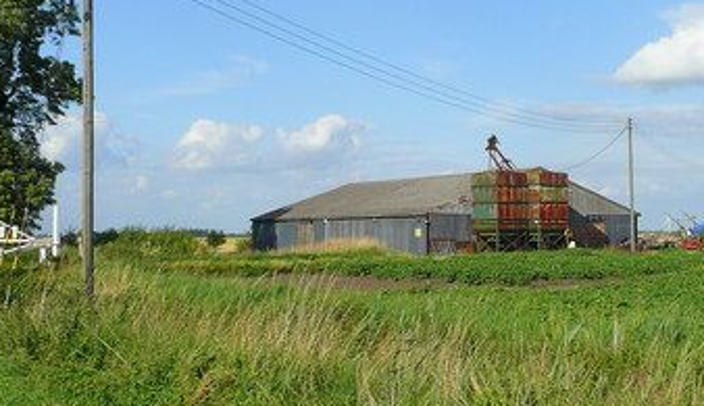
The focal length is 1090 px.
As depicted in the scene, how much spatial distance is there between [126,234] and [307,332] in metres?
50.6

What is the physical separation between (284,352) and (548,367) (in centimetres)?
274

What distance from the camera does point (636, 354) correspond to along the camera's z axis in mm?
12261

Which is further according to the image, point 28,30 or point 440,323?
point 28,30

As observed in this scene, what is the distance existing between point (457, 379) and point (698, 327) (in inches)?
306

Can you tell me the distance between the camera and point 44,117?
5606 centimetres

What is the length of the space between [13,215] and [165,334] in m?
42.2

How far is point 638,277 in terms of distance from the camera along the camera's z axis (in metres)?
38.6

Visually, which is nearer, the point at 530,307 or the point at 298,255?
the point at 530,307

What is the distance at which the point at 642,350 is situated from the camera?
12214 mm

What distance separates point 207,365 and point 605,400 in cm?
488

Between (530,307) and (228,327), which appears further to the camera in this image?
(530,307)

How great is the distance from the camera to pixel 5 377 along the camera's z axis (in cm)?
1470

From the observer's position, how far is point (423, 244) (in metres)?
70.5

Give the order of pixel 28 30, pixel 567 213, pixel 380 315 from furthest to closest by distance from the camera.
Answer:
pixel 567 213 > pixel 28 30 > pixel 380 315

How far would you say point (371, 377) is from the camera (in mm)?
9862

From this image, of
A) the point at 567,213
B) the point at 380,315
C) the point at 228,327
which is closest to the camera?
the point at 228,327

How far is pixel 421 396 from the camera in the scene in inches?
347

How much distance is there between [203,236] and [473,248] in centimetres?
1911

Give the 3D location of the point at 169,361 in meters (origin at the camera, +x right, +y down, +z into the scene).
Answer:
(-2.02, 1.77, 12.59)

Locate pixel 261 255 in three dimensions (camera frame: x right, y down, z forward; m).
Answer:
(-4.96, 2.89, 61.72)

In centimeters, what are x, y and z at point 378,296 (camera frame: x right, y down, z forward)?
(57, 199, 2334)

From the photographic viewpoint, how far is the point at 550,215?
7145 centimetres
